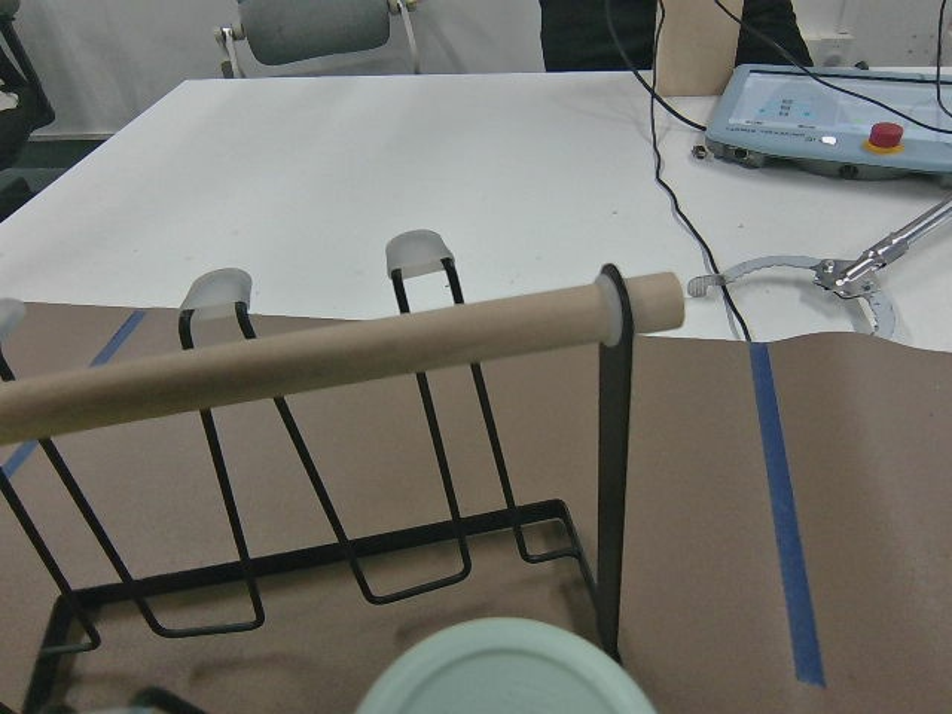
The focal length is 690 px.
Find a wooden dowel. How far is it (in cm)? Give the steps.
Position in the image: (344, 359)
Edges: (303, 331), (313, 391)
Size in the image = √((313 - 303)² + (391 - 331)²) = 61 px
Physical size ≈ 1.4 cm
Distance from the camera = focal length · physical size / size in the image = 690 · 1.4 / 61 = 15.8 cm
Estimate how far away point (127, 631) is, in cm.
29.8
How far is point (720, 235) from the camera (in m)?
0.663
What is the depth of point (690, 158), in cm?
77.9
